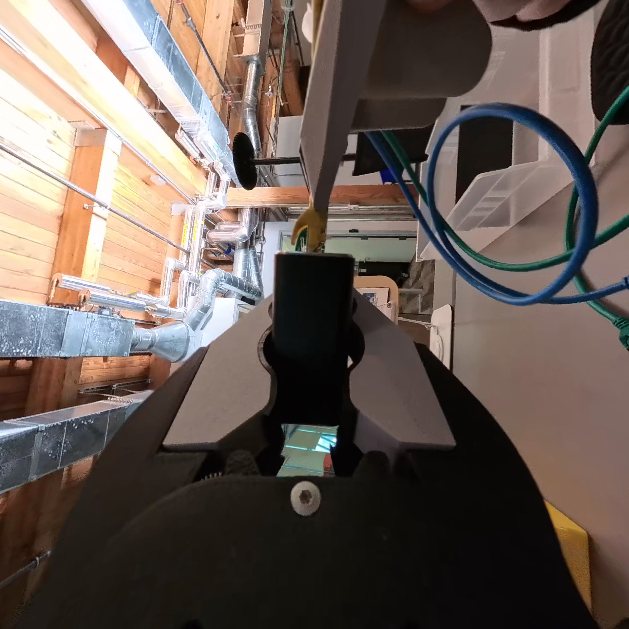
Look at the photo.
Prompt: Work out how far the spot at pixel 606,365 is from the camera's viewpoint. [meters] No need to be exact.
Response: I'd estimate 0.22 meters.

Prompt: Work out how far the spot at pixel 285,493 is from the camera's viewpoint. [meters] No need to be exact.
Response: I'd estimate 0.05 meters.

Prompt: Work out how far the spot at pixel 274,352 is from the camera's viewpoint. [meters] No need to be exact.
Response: I'd estimate 0.09 meters.

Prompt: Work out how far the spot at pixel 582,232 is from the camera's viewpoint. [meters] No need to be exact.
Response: I'd estimate 0.09 meters.

